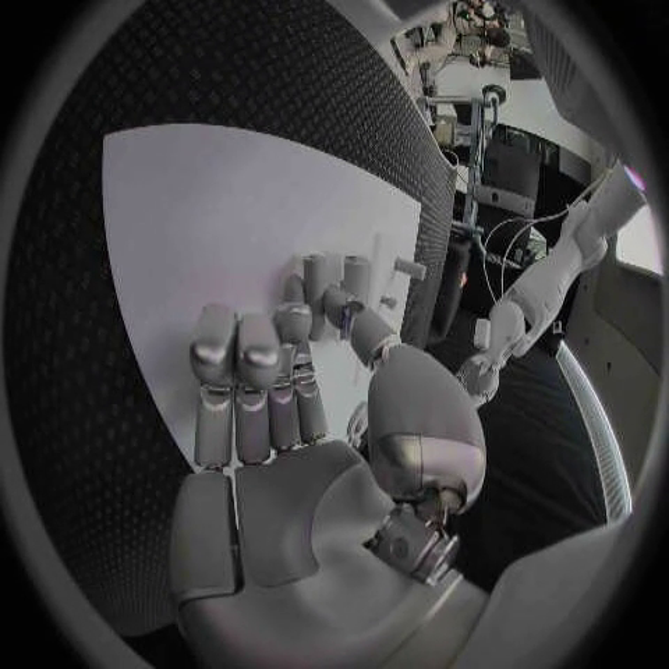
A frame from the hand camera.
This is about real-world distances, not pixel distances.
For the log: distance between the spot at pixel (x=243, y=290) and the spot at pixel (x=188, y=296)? 3.4 centimeters
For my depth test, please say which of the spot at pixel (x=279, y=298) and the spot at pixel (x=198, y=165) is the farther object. The spot at pixel (x=279, y=298) sits farther back.
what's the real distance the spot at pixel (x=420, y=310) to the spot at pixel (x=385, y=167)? Best guess: 35.7 centimeters.
